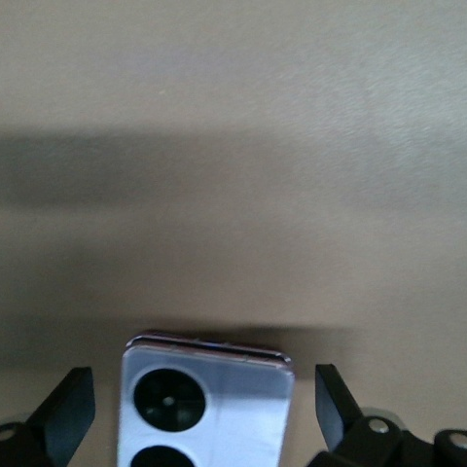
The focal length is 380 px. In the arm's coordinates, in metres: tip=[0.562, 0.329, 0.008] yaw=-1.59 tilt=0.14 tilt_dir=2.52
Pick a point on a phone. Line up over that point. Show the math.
Phone: pixel (205, 405)
Going straight down, the gripper lands at: (205, 372)
Error right in the image ~ 0.000 m
Error up in the image ~ -0.012 m
Image right, in the arm's axes = (cos(yaw), sin(yaw)) = (cos(-1.59), sin(-1.59)) = (-0.019, -1.000)
Image up, in the arm's axes = (-sin(yaw), cos(yaw)) = (1.000, -0.019)
Move = error right * image right + error up * image up = 0.000 * (-0.019, -1.000) + (-0.012) * (1.000, -0.019) = (-0.012, 0.000) m
Goal = tip + move = (0.562, 0.329) + (-0.012, 0.000) = (0.550, 0.329) m
Distance to move = sqrt((-0.012)**2 + 0.000**2) = 0.012 m
Lined up before moving (within 0.02 m)? 0.012 < 0.02, so yes
